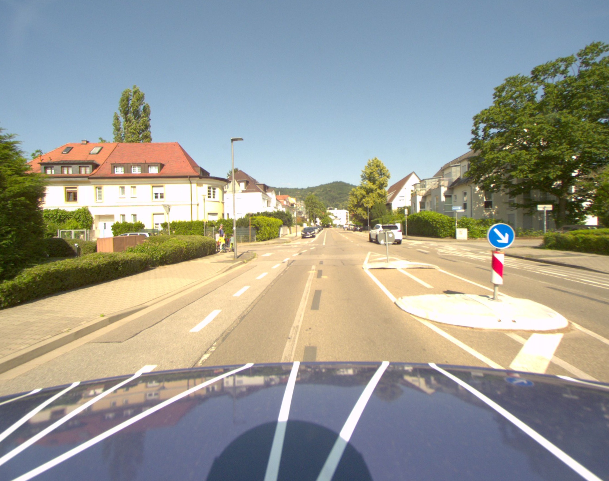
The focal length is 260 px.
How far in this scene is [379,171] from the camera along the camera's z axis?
70774 millimetres

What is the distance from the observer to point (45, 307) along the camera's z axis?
5.37 m

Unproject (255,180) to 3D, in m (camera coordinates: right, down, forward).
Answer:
(-11.92, -14.55, 62.87)

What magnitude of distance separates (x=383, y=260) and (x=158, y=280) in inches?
327

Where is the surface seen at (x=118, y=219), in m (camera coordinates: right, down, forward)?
(-20.53, -2.35, 28.39)

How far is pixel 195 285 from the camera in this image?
792cm

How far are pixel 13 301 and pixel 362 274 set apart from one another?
312 inches

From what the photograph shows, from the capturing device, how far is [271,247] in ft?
67.8

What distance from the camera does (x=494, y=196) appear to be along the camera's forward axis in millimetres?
29491

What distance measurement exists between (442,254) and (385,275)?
6.64 meters

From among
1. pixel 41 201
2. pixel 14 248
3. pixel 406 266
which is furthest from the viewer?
pixel 406 266

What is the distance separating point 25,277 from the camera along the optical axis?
5197mm

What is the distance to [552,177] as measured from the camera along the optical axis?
2257 cm

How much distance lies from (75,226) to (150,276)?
25483 mm

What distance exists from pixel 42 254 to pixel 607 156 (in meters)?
33.8

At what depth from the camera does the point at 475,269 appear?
347 inches

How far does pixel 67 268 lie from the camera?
6051 mm

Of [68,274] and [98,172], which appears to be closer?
[68,274]

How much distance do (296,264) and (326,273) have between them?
239 cm

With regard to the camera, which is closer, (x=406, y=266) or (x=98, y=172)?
(x=406, y=266)

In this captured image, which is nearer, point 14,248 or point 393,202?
point 14,248

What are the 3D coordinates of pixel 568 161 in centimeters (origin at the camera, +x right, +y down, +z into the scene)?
(2138, -642, 2181)

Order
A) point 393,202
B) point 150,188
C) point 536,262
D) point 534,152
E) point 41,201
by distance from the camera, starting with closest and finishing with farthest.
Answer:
point 41,201 < point 536,262 < point 534,152 < point 150,188 < point 393,202
